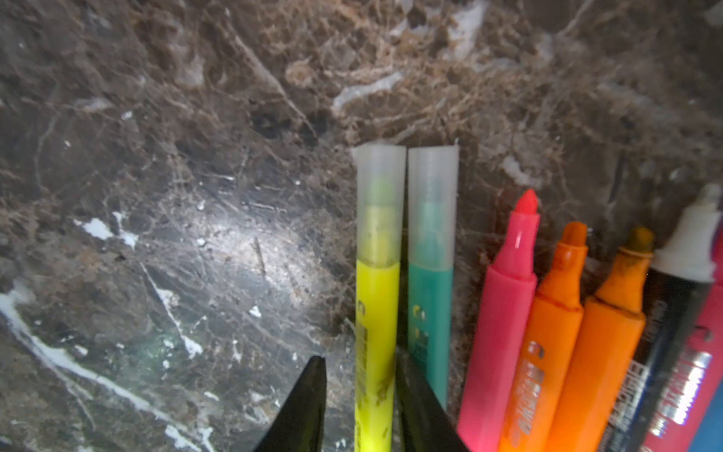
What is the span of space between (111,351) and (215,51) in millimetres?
127

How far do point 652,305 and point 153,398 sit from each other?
20.4 cm

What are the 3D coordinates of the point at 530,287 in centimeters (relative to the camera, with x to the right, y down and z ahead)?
(5.5, 1.9, 8.2)

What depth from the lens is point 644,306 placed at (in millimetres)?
86

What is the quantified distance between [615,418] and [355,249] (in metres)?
0.114

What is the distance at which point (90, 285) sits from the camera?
0.343ft

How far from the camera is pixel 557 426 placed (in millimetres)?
99

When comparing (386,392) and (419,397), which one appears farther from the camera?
(386,392)

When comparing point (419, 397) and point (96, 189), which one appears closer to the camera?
point (419, 397)

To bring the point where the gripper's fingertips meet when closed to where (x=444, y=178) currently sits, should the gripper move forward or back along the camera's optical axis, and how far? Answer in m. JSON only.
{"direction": "back", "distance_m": 0.020}

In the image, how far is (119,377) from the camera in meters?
0.116

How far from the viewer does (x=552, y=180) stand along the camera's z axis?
0.282 feet

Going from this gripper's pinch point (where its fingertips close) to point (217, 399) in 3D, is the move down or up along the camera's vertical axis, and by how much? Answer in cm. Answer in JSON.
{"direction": "down", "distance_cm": 2.4}

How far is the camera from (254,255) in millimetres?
98

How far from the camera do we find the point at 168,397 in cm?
11.7

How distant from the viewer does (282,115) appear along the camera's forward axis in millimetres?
85

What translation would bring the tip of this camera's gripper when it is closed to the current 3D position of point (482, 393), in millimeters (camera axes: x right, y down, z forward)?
(46, 9, 0)

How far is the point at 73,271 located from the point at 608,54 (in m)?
0.206

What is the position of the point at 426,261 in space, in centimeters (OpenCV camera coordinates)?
(2.1, 1.1, 8.1)

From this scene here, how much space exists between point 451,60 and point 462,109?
1.4 centimetres

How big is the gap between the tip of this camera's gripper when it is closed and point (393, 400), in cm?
1.8

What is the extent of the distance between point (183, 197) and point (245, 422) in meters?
0.100

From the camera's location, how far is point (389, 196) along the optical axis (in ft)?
0.258

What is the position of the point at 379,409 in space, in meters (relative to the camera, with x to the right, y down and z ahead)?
(0.007, 0.063, 0.093)
